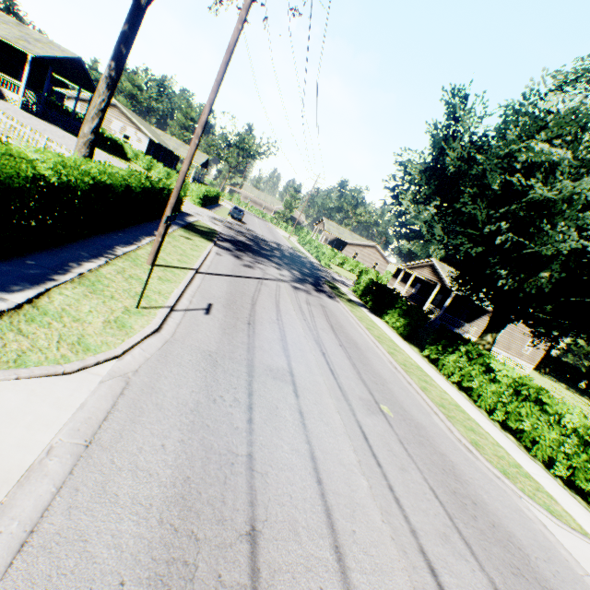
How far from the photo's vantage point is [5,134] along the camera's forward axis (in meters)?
13.5

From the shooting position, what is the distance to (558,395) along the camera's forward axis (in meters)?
28.8

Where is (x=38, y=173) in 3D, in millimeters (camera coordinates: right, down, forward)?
(-5446, -2572, 6258)

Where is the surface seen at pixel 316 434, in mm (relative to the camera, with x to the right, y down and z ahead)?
(419, 2698, 5699)

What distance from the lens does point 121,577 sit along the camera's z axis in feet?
8.46

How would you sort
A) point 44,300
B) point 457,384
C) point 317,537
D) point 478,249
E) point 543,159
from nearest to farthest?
point 317,537, point 44,300, point 543,159, point 478,249, point 457,384

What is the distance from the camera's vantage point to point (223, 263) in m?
14.8

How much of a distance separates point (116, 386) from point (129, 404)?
1.32ft

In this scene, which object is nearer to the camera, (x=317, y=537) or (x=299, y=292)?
(x=317, y=537)

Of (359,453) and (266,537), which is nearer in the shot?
(266,537)

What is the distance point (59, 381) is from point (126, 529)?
229cm

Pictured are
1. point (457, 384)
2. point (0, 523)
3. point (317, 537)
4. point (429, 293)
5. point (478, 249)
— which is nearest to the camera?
point (0, 523)

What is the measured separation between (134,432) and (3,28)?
37.4 meters

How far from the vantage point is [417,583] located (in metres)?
3.86

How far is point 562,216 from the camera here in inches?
385

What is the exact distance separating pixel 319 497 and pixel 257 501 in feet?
3.43

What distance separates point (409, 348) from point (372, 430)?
34.4 ft

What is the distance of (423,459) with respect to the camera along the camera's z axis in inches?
263

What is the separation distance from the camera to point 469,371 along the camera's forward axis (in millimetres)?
13320

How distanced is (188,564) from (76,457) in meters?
1.68

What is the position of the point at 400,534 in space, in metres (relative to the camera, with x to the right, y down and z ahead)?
(1.59, 3.61, 4.45)

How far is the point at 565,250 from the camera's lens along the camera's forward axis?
36.3ft

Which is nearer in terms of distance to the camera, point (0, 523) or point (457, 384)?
point (0, 523)
